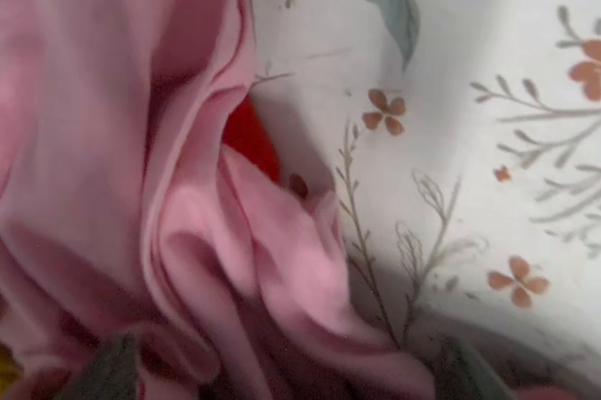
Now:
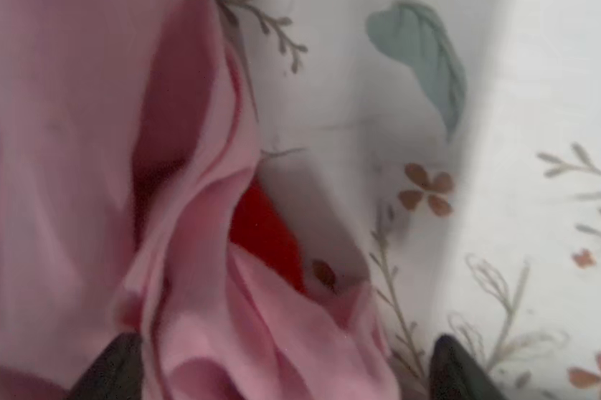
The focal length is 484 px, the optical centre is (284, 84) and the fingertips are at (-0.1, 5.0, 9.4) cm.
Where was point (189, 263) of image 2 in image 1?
[192, 150]
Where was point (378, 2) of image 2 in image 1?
out of view
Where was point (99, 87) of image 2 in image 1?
out of view
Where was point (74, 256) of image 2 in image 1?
[102, 125]
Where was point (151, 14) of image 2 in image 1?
out of view
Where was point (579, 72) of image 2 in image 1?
[503, 15]
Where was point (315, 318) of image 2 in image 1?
[285, 202]
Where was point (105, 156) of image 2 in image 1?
[135, 50]
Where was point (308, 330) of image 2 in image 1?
[279, 211]
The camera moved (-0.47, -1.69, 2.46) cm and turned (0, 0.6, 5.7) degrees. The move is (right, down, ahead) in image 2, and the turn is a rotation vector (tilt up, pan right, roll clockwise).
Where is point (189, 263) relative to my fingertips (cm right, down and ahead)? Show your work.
Same point in image 1: (192, 150)
Lens distortion: small
With the camera's turn undone = (192, 150) rotated by (0, -0.6, -5.7) degrees = (194, 159)
Parallax in y = 159 − 263 = -104 px
Pixels from centre = 159 − 84 = 75 px
Depth = (focal length × move down − pixels from centre × move ahead) ÷ parallax = (484 × (-1.69) − 75 × 2.46) ÷ (-104) = (-817.96 − 184.5) ÷ (-104) = -1002.46 ÷ (-104) = 9.6 cm
Right of the camera ≈ -1.9 cm
Down from the camera ≈ 3.3 cm
Offset = (right, down, depth) − fingertips = (-1.9, 3.3, 9.6) − (-0.1, 5.0, 9.4) = (-1.8, -1.7, 0.2) cm
Would closing now pinch that exact spot? maybe
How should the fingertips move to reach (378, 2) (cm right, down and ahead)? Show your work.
Same point in image 1: out of view, so can't triangulate
Estimated depth ≈ 9.2 cm
Right of the camera = (x − centre x) × depth ÷ focal length = (378 − 284) × 9.2 ÷ 484 = 1.8 cm
Down from the camera = (y − centre y) × depth ÷ focal length = (2 − 84) × 9.2 ÷ 484 = -1.6 cm
Offset = (right, down, depth) − fingertips = (1.8, -1.6, 9.2) − (-0.1, 5.0, 9.4) = (1.9, -6.6, -0.2) cm
Would closing now pinch that exact spot? no
